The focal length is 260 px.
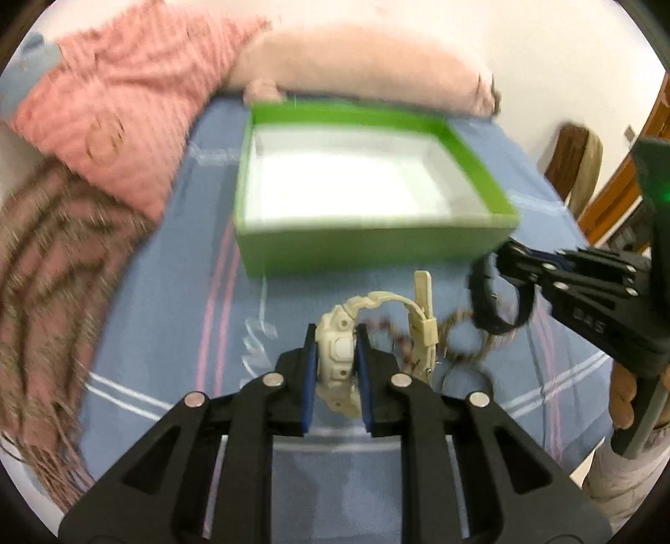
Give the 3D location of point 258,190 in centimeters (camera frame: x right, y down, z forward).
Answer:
(-8.7, -8.7, 27.8)

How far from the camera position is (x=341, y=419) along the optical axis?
6.69 inches

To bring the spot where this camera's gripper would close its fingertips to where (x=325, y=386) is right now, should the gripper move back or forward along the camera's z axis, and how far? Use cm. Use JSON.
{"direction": "back", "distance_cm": 3.1}

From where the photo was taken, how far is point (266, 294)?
0.709 feet

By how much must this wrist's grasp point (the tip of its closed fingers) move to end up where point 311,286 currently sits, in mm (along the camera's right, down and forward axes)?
(-20, -17, 96)

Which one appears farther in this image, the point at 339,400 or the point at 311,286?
the point at 311,286

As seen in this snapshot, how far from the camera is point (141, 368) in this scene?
159 millimetres

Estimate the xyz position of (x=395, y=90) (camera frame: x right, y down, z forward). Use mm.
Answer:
(124, -365, 433)

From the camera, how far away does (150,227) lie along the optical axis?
0.730 feet

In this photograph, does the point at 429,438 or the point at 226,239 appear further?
the point at 226,239

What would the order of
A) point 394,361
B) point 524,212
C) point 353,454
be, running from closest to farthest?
1. point 394,361
2. point 353,454
3. point 524,212

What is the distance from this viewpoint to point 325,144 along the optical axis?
33.0cm

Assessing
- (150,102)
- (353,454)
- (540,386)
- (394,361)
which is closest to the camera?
(394,361)

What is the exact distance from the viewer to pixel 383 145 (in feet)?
1.132

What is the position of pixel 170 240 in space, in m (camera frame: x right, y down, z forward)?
(-0.170, -0.027, 0.226)

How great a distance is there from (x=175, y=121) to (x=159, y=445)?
0.378m

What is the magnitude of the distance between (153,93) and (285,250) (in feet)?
1.086

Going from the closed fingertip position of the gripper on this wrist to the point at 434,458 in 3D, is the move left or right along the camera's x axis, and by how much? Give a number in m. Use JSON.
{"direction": "right", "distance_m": 0.025}

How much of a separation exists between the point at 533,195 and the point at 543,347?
335 millimetres

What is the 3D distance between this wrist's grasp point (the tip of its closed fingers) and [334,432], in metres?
0.096

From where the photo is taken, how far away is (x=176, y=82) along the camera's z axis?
0.271 metres

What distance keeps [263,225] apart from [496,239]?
23.7 centimetres

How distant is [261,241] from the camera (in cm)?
18.0

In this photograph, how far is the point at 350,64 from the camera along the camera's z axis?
382mm

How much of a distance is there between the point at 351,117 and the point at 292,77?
220 millimetres

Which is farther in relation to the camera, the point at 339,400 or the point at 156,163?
the point at 156,163

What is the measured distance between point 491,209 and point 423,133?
0.162 m
